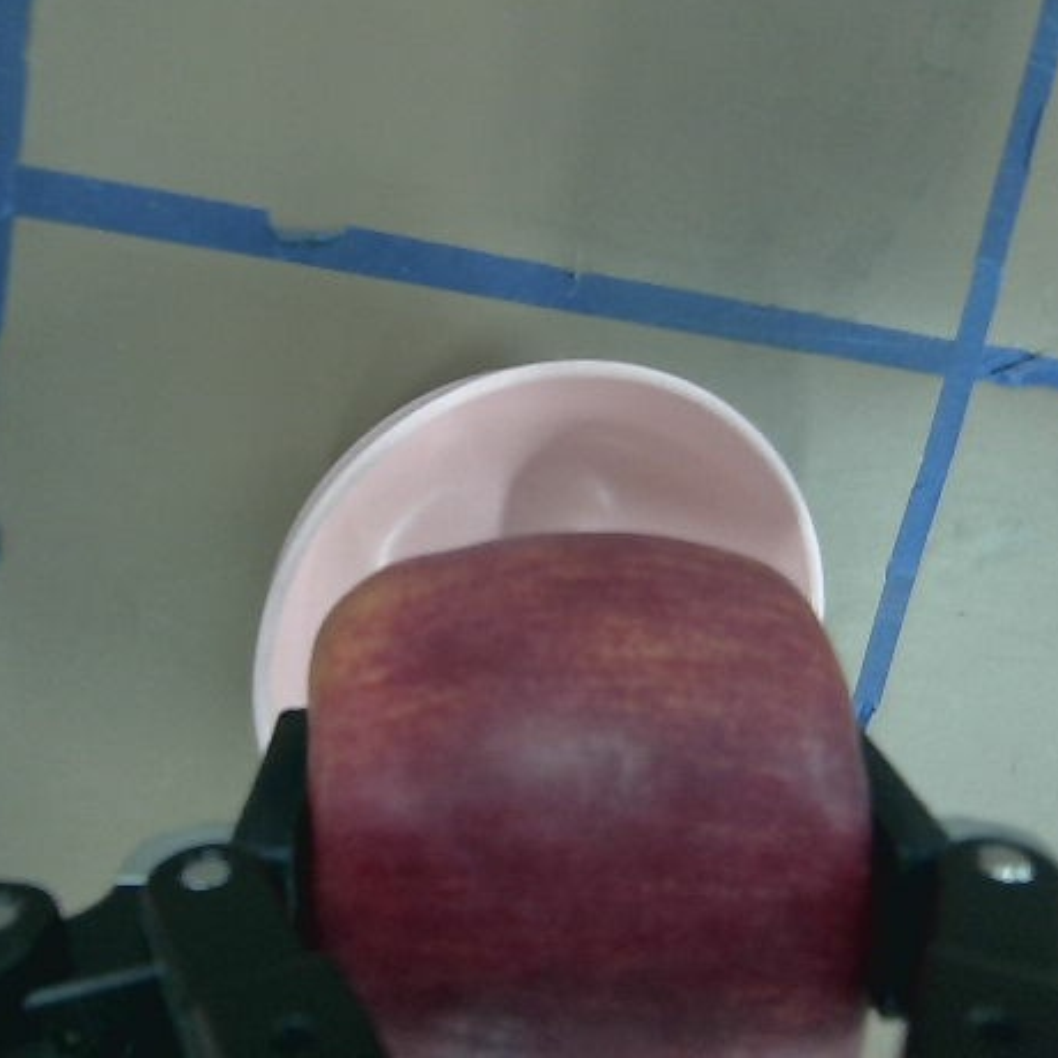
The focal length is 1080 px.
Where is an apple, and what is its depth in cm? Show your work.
Position in the image: (587, 776)
Opposite edges: (311, 795), (865, 795)
Size in the image = 865 - 311 = 554 px
Actual size ≈ 6.4 cm
Depth = focal length × actual size / size in the image = 1080 × 6.4 / 554 = 12.5 cm
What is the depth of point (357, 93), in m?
0.22
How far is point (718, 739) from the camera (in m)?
0.12
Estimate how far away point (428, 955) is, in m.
0.12
